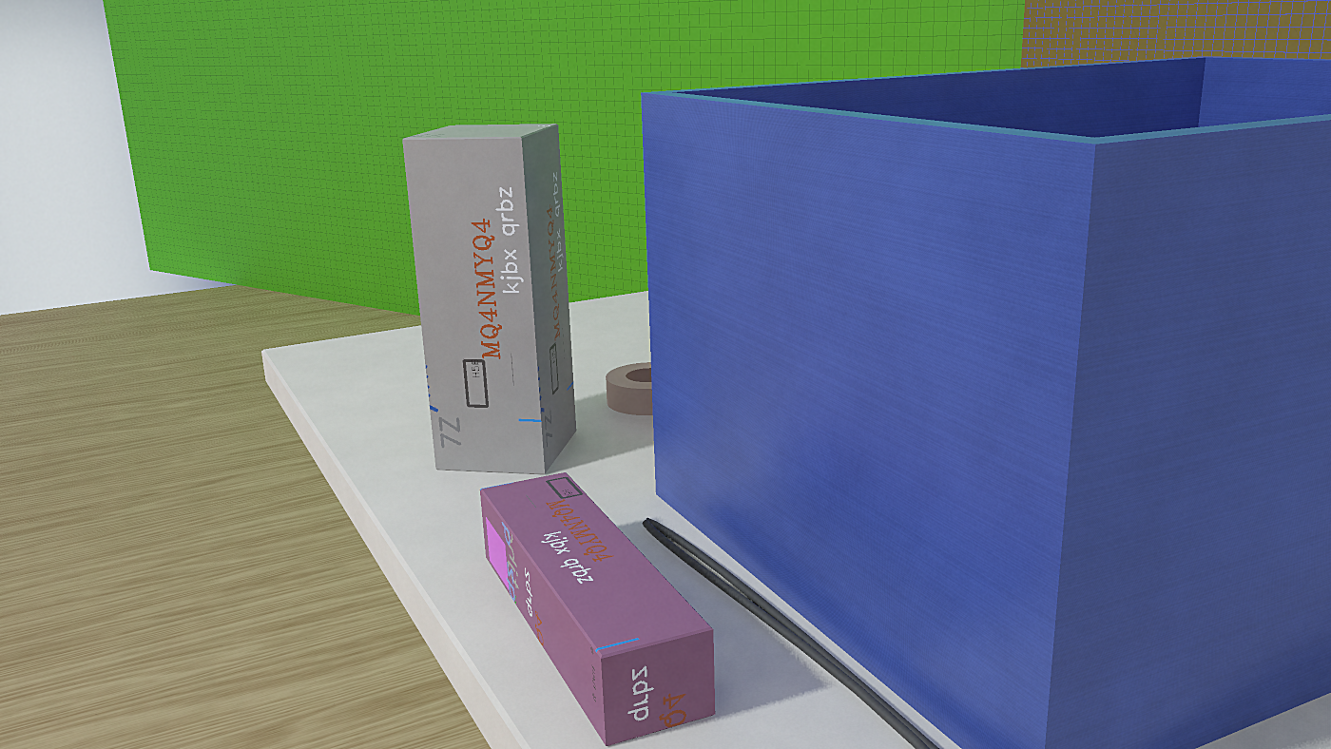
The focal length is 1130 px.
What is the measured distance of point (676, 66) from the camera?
322.4cm

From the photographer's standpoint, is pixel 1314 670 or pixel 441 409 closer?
pixel 1314 670

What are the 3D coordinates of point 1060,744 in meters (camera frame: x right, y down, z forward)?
(0.130, 0.122, 0.371)

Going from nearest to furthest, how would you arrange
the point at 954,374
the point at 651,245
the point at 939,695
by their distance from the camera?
the point at 954,374
the point at 939,695
the point at 651,245

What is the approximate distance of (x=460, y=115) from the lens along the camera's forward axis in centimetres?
374.6

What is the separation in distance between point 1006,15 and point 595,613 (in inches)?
101.18

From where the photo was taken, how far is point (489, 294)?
2.087ft

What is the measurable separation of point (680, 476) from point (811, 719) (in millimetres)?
193

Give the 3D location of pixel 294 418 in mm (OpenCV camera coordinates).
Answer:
(-274, 33, 832)

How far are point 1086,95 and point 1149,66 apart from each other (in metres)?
0.053

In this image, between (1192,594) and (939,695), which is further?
(939,695)

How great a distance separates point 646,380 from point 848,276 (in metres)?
0.384

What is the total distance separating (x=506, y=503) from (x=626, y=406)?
9.24 inches

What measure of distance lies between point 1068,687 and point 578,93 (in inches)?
128.07

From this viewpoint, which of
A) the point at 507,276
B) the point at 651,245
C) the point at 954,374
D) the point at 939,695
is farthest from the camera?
the point at 507,276

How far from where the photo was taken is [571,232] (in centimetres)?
361.1

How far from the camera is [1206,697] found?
400 mm

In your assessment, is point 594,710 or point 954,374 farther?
point 594,710

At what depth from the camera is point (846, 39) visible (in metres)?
2.914

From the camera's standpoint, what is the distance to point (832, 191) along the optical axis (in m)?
0.427

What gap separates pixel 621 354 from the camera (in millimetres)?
897

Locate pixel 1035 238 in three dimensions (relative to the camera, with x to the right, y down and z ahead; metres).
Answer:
(0.110, -0.040, 0.334)

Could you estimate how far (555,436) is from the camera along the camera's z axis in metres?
0.685
